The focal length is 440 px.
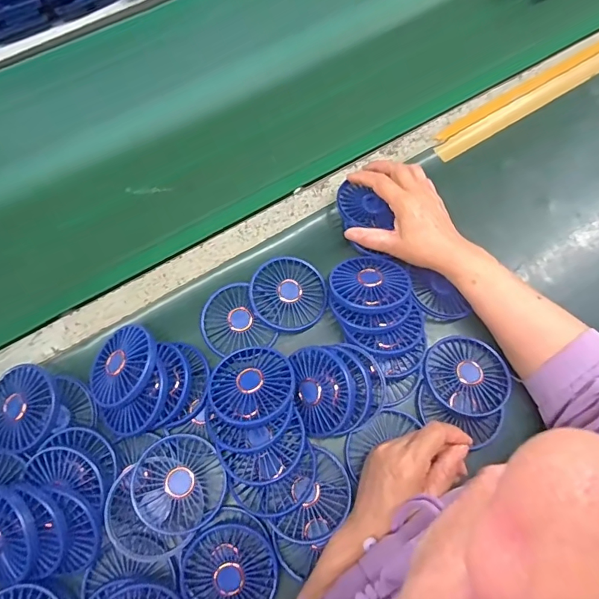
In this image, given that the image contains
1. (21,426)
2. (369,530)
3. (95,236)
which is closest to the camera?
(369,530)

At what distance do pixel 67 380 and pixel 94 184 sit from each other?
29.9cm

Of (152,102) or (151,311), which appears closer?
(151,311)

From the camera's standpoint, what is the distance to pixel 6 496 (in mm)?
389

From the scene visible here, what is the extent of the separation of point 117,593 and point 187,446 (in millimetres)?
136

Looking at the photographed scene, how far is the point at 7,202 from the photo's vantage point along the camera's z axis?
52.7 cm

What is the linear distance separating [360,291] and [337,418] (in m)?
0.134

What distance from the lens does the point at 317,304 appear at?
19.75 inches

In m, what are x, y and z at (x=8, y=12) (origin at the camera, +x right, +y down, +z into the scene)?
(-0.415, -0.409, 0.616)

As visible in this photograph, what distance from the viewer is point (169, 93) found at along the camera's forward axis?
2.258 feet

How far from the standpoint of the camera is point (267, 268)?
1.647ft

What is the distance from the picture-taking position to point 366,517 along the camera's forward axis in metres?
0.395

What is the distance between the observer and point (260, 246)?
530 millimetres

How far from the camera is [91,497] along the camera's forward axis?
1.371ft

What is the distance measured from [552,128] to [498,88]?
3.42 inches

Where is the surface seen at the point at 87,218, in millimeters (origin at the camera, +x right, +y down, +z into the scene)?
(-299, -115, 617)

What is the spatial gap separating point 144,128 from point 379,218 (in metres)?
0.402

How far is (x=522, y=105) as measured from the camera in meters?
0.577

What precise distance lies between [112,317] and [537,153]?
1.838 feet

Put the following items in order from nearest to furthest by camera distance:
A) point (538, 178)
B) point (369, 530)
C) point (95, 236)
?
point (369, 530)
point (538, 178)
point (95, 236)

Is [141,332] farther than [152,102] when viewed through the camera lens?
No

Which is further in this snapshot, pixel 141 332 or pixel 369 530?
pixel 141 332

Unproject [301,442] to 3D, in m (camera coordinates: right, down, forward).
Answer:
(0.001, 0.139, 0.435)
